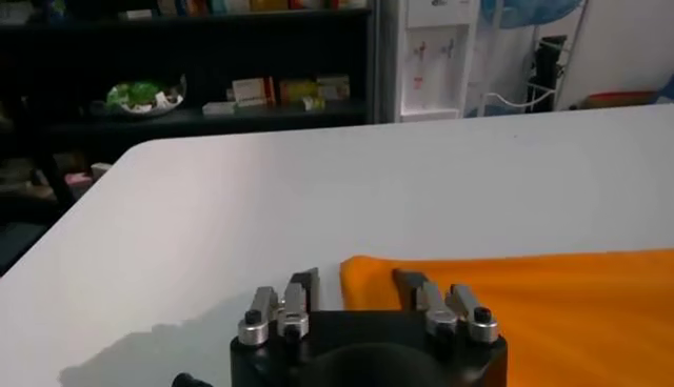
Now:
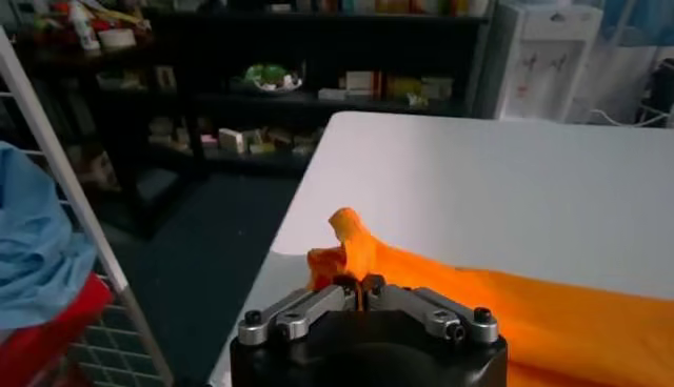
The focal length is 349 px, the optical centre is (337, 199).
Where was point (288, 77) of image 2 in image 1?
[160, 95]
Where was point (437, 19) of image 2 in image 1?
[319, 14]
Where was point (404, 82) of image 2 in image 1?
[299, 85]
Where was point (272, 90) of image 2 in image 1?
[146, 112]
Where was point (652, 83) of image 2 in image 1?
[536, 62]
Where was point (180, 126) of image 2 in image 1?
[39, 168]
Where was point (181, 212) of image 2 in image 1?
hidden
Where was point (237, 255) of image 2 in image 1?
hidden
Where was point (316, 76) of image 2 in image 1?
[202, 89]
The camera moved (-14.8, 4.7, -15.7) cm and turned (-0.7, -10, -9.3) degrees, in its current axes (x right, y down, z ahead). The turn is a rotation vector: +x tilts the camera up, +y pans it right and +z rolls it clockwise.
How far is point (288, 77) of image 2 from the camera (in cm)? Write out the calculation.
In image 1: (160, 95)
Lens distortion: small
Corrected for the turn = (160, 95) rotated by (0.7, 10, 9.3) degrees = (248, 76)
Parallax in x = 248 - 288 = -40 px
Pixels from centre = 248 - 337 = -89 px
Depth = (focal length · move right - pixels from centre · move ahead) / parallax = (349 · (-14.8) - (-89) · (-15.7)) / (-40) = (-5165.2 - 1397.3) / (-40) = -6562.5 / (-40) = 164.1 cm
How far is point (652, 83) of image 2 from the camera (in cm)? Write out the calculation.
In image 1: (536, 62)
Lens distortion: small
Corrected for the turn = (536, 62) rotated by (0.7, 10, 9.3) degrees = (652, 82)
Parallax in y = 82 - 83 = -1 px, too small to triangulate
Depth by eye ≈ 157.1 cm
